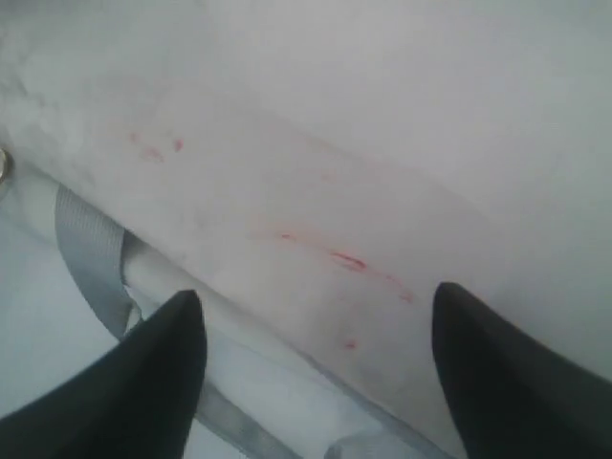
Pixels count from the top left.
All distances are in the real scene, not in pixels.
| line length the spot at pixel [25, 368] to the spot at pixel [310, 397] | 197 millimetres |
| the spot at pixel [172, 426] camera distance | 97 millimetres |
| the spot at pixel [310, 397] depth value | 269 millimetres |
